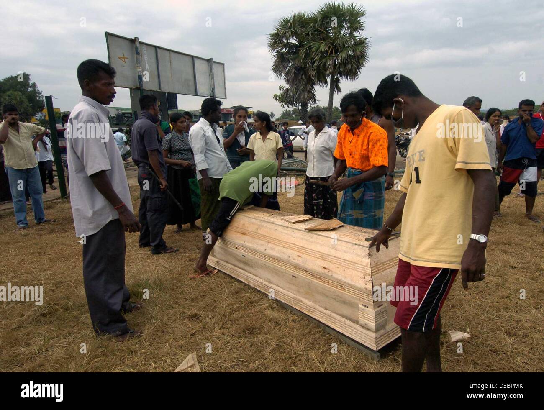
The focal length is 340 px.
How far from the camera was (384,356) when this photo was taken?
2.28m

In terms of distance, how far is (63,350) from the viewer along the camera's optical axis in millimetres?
2467

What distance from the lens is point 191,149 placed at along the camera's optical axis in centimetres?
510

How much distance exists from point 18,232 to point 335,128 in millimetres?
9763

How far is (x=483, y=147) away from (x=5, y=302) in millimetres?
3991

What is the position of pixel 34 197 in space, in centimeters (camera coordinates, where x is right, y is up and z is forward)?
(-404, 13, 588)

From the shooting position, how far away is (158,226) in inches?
173

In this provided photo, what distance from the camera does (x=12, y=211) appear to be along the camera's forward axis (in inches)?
276

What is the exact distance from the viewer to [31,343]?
2594mm

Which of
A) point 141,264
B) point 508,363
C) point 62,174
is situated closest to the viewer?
point 508,363

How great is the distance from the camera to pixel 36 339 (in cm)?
262

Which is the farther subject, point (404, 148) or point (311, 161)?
point (404, 148)

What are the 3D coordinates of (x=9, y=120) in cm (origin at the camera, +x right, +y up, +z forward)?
(-411, 132, 540)

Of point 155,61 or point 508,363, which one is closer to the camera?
point 508,363

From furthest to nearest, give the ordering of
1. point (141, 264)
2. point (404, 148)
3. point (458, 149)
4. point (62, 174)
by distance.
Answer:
point (404, 148) → point (62, 174) → point (141, 264) → point (458, 149)

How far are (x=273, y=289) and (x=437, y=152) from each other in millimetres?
1908

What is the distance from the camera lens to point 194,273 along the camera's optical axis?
149 inches

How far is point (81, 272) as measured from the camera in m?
4.00

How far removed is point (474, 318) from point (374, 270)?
1.16 meters

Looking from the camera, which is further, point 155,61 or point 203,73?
point 203,73

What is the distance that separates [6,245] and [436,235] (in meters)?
5.70

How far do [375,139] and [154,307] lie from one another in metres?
2.44

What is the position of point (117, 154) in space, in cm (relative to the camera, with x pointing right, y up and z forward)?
(-113, 37, 253)
